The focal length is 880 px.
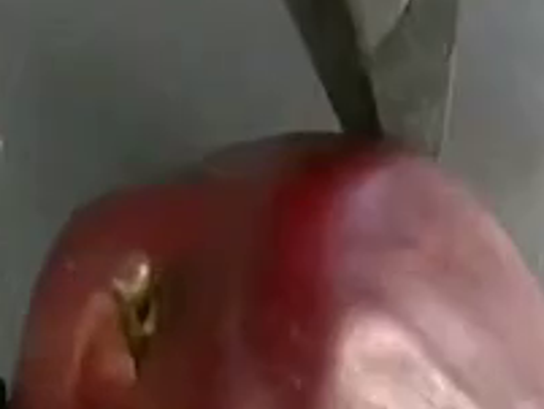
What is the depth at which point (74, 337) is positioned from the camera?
0.282 ft

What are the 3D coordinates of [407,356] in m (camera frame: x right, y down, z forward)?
(0.013, 0.014, 0.082)

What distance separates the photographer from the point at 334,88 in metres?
0.099

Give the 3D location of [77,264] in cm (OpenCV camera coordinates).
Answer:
(-2.0, 0.6, 8.9)

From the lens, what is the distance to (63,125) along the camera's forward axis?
142 mm

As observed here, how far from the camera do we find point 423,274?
0.284 ft

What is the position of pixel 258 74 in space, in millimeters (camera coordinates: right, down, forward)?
(-2, -21, 149)

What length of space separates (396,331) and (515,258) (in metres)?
0.024

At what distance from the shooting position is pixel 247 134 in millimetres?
147

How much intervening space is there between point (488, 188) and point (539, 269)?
1.7 cm

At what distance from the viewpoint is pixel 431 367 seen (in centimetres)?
8.3

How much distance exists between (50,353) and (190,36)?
0.246 ft

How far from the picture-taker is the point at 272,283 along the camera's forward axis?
80 millimetres

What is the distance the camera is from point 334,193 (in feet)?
0.282

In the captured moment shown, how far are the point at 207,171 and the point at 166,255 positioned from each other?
0.45 inches

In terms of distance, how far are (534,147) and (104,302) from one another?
97 mm

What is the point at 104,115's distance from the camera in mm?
144
